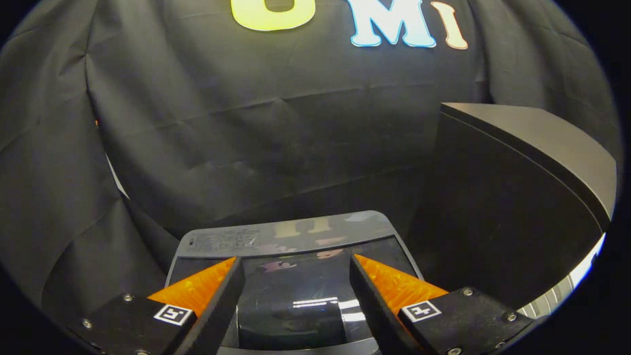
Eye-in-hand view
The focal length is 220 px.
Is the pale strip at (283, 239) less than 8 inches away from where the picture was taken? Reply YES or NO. NO
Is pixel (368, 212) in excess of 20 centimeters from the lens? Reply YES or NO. YES
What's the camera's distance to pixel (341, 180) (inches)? I'd estimate 32.2 inches.
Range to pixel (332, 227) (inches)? That's 13.7 inches.
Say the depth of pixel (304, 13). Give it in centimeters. Somewhere near 53.4 centimeters.
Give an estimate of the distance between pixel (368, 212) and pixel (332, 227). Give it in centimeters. Around 7.7 centimeters.
